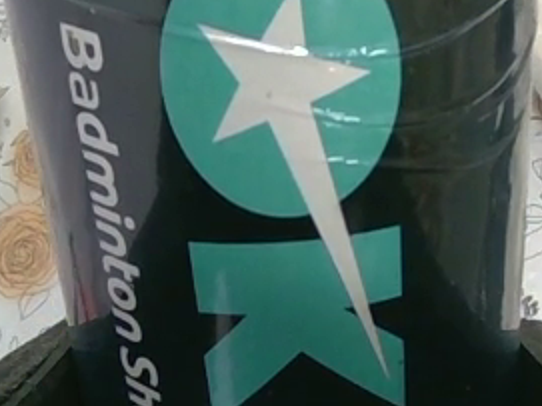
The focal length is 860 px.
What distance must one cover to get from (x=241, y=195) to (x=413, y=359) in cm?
2.9

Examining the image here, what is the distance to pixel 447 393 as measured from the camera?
10.3 cm

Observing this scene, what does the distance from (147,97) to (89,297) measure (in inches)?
1.17

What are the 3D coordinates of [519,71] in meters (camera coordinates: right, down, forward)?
(0.028, -0.015, 0.096)

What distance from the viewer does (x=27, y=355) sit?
0.395ft

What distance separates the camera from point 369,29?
0.08 metres

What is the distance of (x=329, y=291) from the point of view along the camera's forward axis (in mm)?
92

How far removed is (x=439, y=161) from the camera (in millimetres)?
90

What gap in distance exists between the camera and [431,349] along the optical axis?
0.325 feet

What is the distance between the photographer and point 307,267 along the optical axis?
9.1 centimetres

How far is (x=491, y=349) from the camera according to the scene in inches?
4.21

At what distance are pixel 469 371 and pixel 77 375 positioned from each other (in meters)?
0.05

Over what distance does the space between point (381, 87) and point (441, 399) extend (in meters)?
0.04

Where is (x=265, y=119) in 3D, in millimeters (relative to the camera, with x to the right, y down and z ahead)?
(0, -8, 85)

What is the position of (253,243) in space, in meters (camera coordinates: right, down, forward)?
(-0.002, 0.004, 0.090)

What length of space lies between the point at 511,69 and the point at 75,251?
0.05 metres

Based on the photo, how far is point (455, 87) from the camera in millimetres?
88
